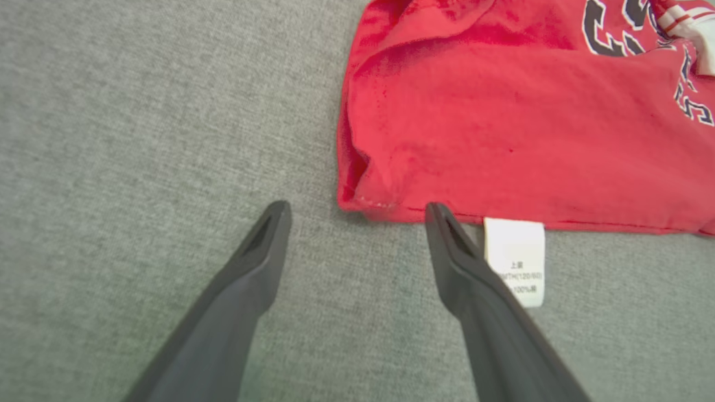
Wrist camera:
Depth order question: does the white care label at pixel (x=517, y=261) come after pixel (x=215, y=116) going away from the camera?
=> yes
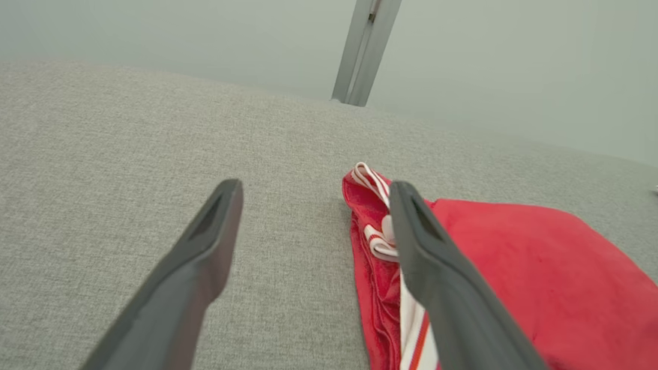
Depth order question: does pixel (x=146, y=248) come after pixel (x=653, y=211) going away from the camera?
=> no
